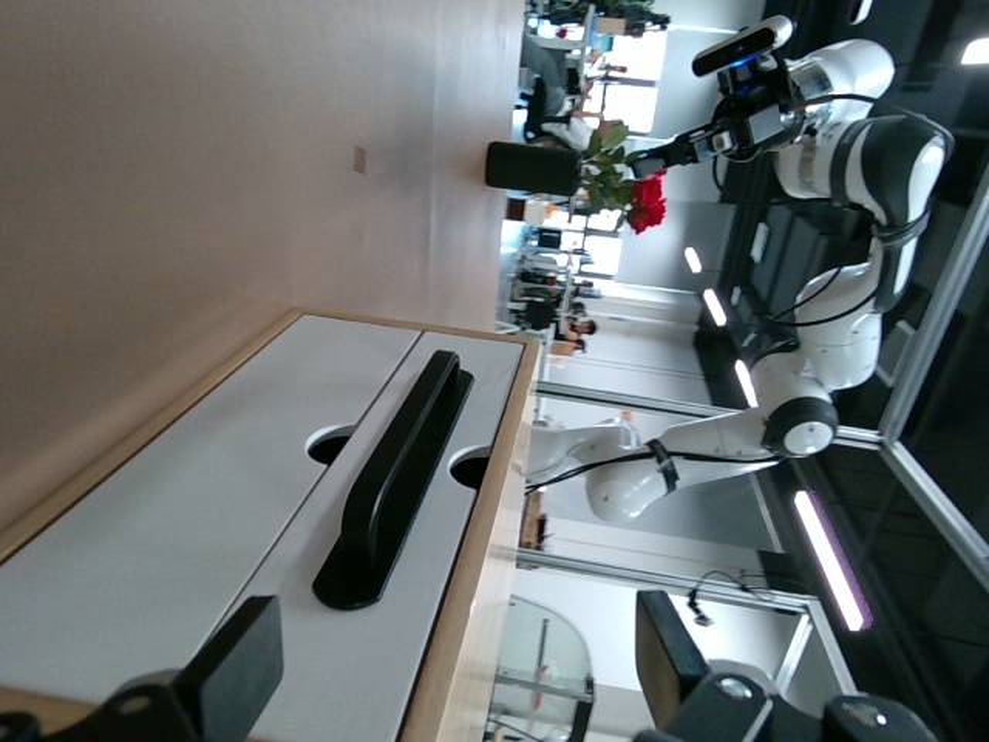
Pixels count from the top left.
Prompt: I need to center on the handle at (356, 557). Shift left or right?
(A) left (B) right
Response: (A) left

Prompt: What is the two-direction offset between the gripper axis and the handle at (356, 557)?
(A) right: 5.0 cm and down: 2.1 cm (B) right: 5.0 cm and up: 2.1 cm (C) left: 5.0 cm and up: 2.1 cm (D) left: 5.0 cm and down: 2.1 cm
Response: (D) left: 5.0 cm and down: 2.1 cm

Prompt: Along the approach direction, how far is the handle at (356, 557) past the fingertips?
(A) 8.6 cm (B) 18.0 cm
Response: (A) 8.6 cm

